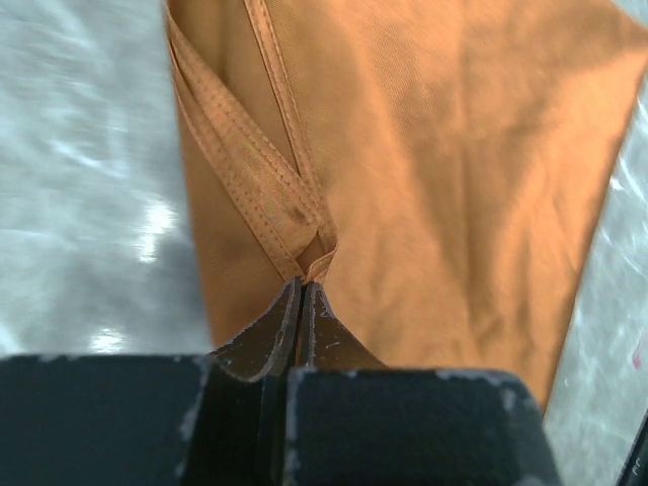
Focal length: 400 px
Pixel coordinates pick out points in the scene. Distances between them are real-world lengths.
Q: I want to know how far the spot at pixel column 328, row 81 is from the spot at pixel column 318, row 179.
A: 0.045 m
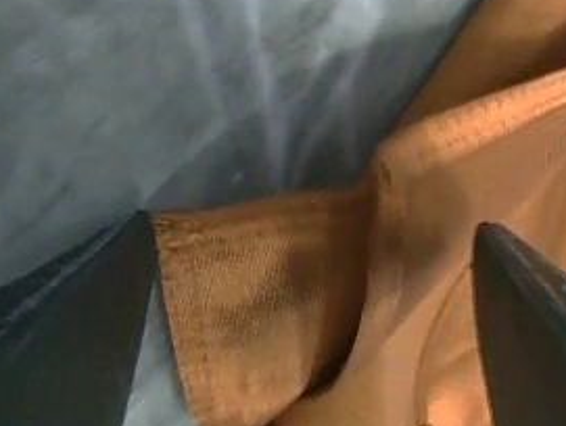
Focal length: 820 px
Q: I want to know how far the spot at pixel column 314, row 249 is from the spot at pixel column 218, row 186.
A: 0.023 m
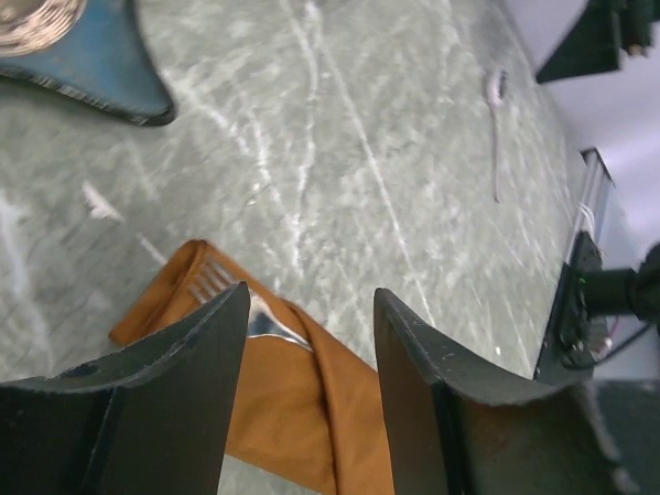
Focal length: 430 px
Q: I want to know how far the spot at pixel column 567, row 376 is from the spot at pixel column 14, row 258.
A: 0.571 m
